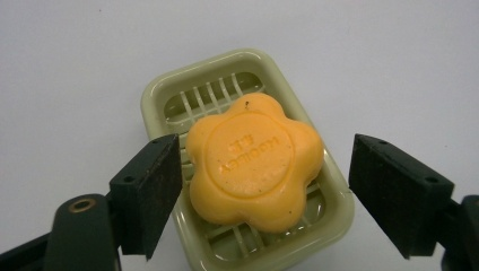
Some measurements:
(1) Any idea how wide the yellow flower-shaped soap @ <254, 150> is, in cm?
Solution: 5.9 cm
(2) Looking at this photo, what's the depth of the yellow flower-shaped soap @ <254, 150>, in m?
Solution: 0.105 m
